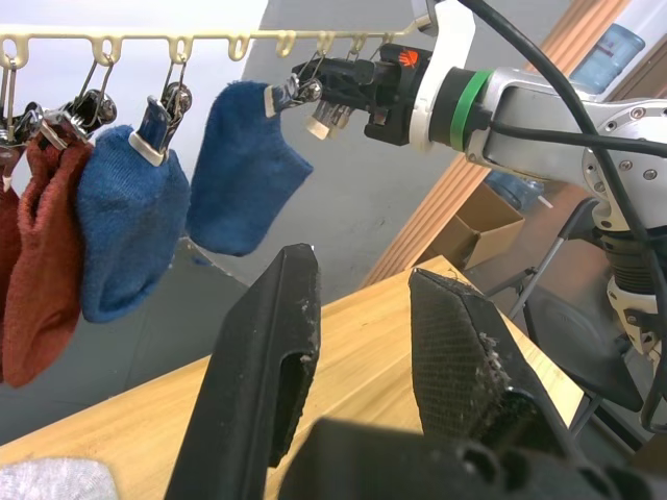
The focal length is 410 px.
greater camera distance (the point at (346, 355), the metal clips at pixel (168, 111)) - the point at (346, 355)
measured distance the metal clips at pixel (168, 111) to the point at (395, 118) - 5.3 in
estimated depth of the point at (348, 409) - 16.5 in
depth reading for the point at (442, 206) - 24.1 in
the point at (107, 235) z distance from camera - 8.5 in
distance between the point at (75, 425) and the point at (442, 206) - 20.1 in
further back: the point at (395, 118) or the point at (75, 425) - the point at (75, 425)
